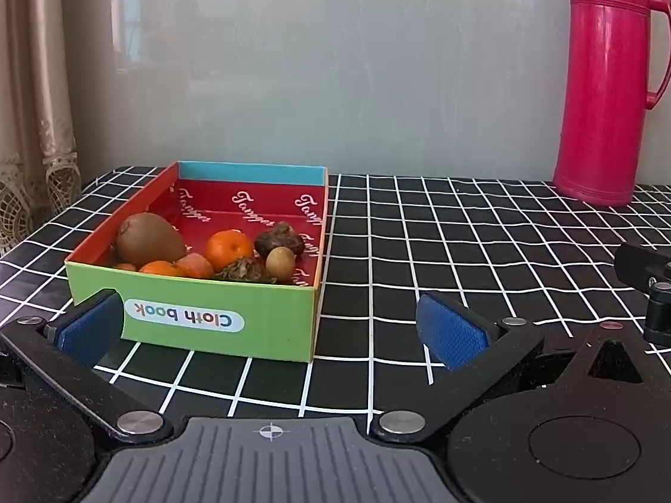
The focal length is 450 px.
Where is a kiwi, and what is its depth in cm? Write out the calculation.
Position in the image: (147, 238)
Opposite edges: (115, 243), (178, 233)
Span in the image = √((178 − 115)² + (243 − 233)²) = 64 px
Real span ≈ 5.1 cm
Distance from the camera = focal length × real span ÷ span in the image = 450 × 5.1 ÷ 64 = 35.9 cm
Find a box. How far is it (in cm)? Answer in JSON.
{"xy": [217, 316], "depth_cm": 26.0}
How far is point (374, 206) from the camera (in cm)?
51.3
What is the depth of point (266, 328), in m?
0.259
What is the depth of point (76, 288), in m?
0.272
